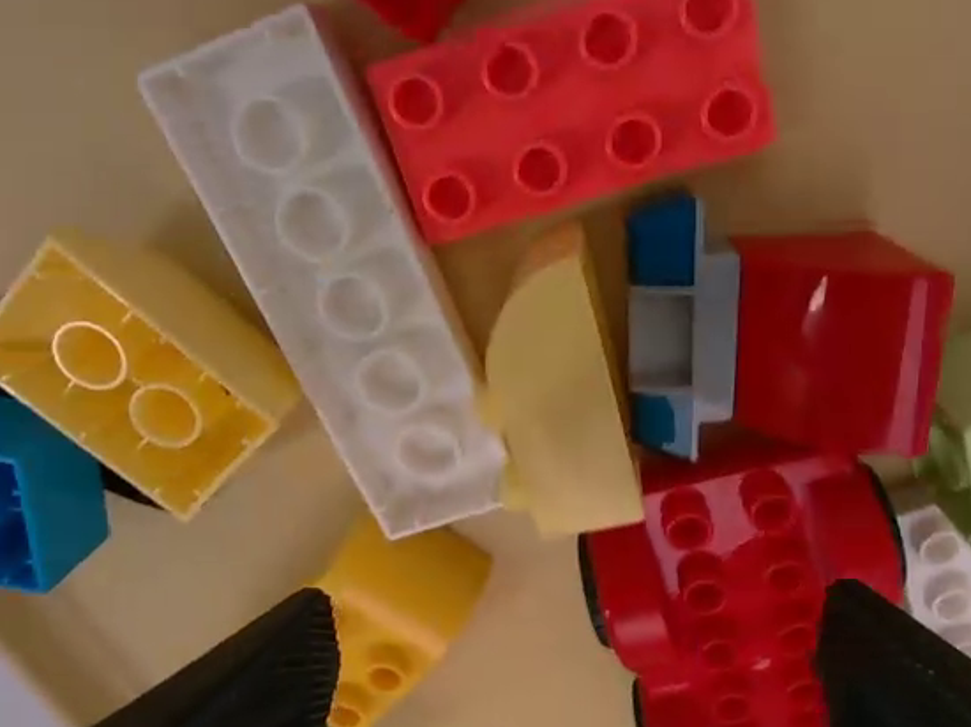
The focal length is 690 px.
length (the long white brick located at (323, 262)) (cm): 10.1
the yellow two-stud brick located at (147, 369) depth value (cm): 12.7
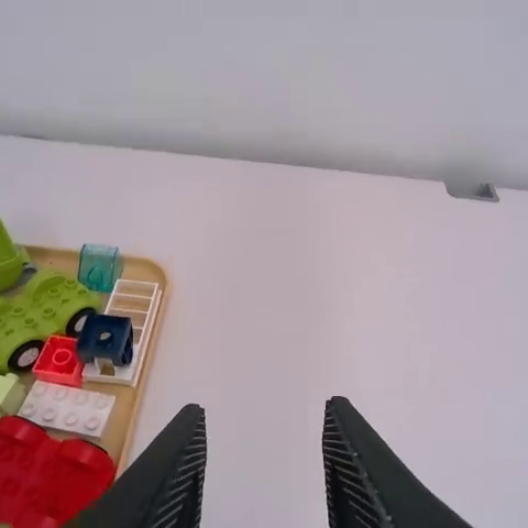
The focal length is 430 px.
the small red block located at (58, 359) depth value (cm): 32.2
